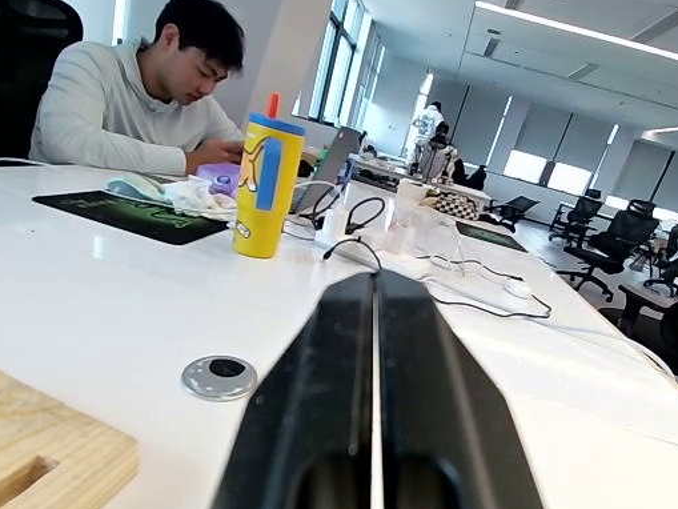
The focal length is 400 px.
[request] closer one? the point at column 216, row 181 / the point at column 39, row 441
[reply] the point at column 39, row 441
[request] How much distance separates the camera from the point at column 220, row 203?
[reply] roughly 80.7 centimeters
[request] State how much farther from the camera the point at column 71, row 75 is than the point at column 509, row 341.
[reply] roughly 43.0 centimeters
[request] What's the 3D distance the point at column 148, row 199 to the point at column 220, row 203?
[reply] roughly 12.4 centimeters
[request] Seen from the camera, which is farther off, the point at column 167, row 23 or the point at column 148, row 199?
[reply] the point at column 167, row 23
[request] Give an estimate of the distance between the point at column 216, row 181 and the point at column 71, row 75.
[reply] roughly 47.8 centimeters
